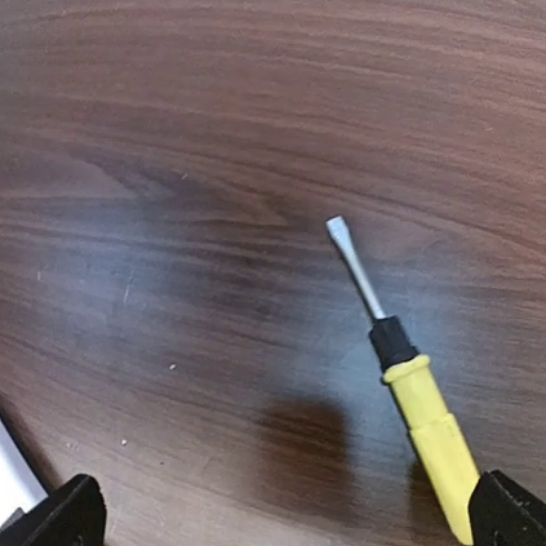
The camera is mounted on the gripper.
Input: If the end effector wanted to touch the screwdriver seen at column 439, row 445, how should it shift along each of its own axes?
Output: Right by 5.8 centimeters, down by 3.2 centimeters, forward by 4.7 centimeters
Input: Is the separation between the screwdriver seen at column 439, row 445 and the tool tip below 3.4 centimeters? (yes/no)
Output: No
